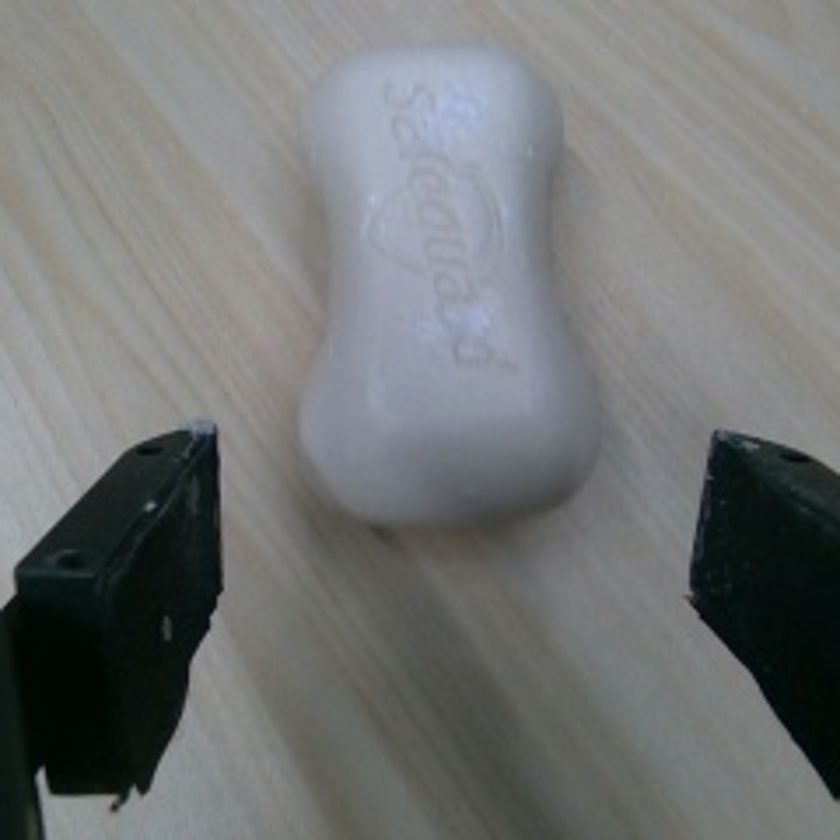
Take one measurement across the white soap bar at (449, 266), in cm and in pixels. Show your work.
Real size ≈ 8.7 cm
Endpoints: (449, 47), (449, 523)
Size in the image = 523 − 47 = 476 px
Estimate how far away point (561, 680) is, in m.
0.136
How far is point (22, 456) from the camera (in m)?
0.148
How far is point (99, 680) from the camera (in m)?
0.066
